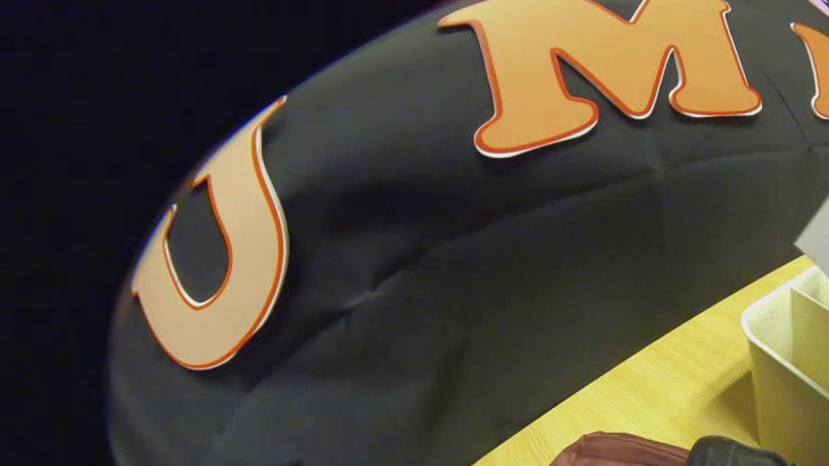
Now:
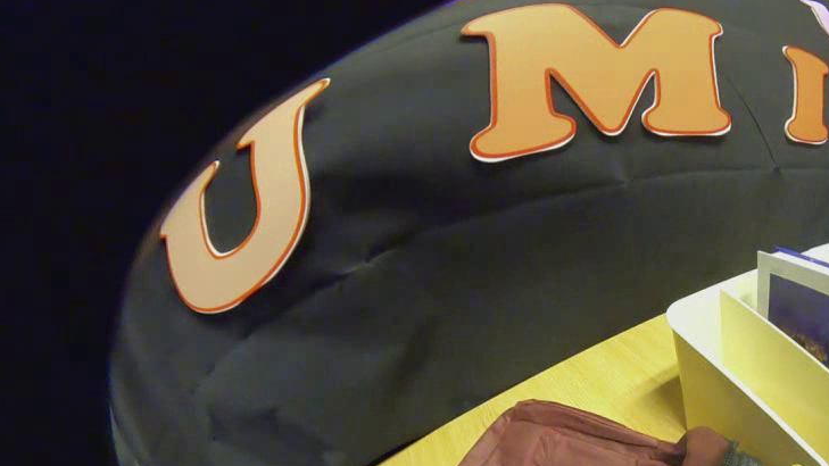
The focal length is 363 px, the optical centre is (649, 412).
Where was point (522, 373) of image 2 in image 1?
[565, 390]
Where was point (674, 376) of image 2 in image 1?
[738, 383]
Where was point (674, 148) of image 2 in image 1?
[708, 131]
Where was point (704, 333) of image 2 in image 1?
[778, 338]
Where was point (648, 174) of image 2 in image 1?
[684, 161]
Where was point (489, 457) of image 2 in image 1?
out of view
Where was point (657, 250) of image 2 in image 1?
[700, 244]
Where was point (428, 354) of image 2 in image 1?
[461, 383]
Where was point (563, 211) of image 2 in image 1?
[595, 209]
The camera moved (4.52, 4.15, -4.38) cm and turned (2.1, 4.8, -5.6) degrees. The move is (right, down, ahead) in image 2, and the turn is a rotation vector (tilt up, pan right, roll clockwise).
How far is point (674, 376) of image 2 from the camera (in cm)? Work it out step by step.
Same point in image 1: (738, 383)
Lens distortion: small
With the camera's turn undone = (738, 383) rotated by (-2.1, -4.8, 5.6) degrees = (708, 404)
Parallax in x = 708 - 674 = 34 px
Pixels from centre = 708 - 649 = 59 px
Depth = (focal length × move right - pixels from centre × move ahead) / parallax = (363 × 4.52 - 59 × (-4.38)) / 34 = (1640.76 - (-258.42)) / 34 = 1899.18 / 34 = 55.9 cm
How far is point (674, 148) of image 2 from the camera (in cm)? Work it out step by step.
Same point in image 1: (708, 131)
Lens distortion: too large to triangulate
Estimated depth ≈ 36.1 cm
